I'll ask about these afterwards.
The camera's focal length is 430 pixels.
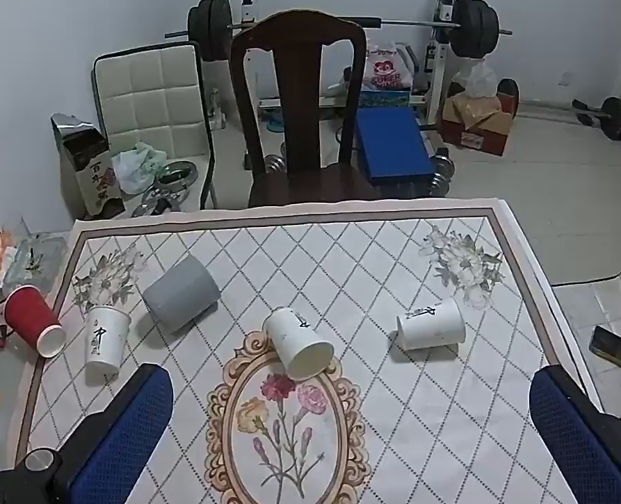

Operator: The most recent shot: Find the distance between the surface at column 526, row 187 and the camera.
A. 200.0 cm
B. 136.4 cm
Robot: A
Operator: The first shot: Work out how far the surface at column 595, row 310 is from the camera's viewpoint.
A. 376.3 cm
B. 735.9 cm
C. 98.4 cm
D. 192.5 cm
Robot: C
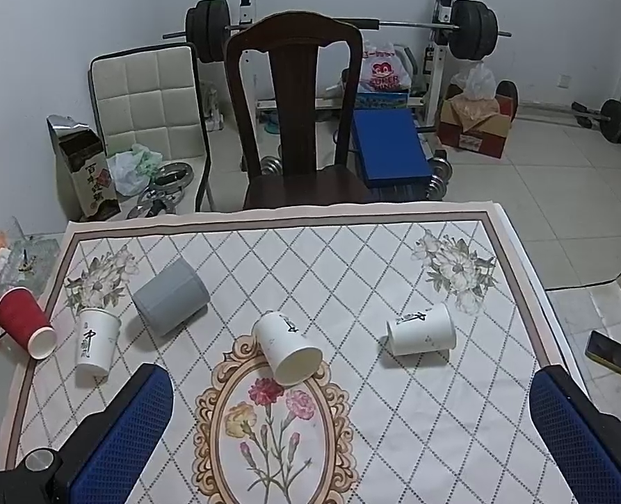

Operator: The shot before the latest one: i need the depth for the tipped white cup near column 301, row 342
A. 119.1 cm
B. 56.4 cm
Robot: B
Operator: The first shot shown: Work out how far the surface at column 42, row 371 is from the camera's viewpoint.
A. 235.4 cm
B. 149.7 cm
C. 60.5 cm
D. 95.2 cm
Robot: C
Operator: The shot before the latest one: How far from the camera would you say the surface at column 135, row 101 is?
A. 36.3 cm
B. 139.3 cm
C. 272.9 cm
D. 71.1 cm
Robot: B
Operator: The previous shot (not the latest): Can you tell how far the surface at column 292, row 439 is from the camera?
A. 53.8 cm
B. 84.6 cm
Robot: A
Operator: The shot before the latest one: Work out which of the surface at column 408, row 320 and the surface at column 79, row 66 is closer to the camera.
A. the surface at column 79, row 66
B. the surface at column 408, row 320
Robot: B
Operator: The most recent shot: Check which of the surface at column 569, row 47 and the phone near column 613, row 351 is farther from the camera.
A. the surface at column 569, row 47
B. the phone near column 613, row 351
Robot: A
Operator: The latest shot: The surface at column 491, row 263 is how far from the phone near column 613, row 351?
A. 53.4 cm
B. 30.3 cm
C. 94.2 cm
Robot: A
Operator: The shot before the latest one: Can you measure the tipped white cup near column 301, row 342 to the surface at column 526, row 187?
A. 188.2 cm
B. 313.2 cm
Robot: A
